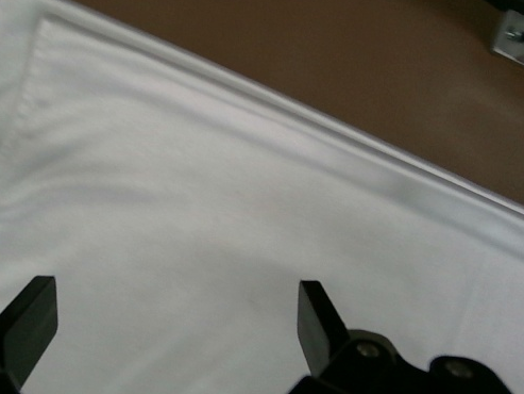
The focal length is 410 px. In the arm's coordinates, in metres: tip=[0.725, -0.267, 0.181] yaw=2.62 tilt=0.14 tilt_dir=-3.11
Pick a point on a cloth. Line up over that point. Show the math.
Cloth: at (210, 225)
Going straight down, the gripper lands at: (166, 214)
Error right in the image ≈ 0.037 m
Error up in the image ≈ -0.010 m
Image right, in the arm's axes = (cos(yaw), sin(yaw)) = (cos(2.62), sin(2.62)) = (-0.867, 0.498)
Image up, in the arm's axes = (-sin(yaw), cos(yaw)) = (-0.498, -0.867)
Move = error right * image right + error up * image up = 0.037 * (-0.867, 0.498) + (-0.010) * (-0.498, -0.867) = (-0.027, 0.027) m
Target = tip + move = (0.725, -0.267) + (-0.027, 0.027) = (0.698, -0.240) m
Length of the move = sqrt((-0.027)^2 + 0.027^2) = 0.038 m
Lined up to begin with (within 0.02 m)? 0.038 >= 0.02, so no
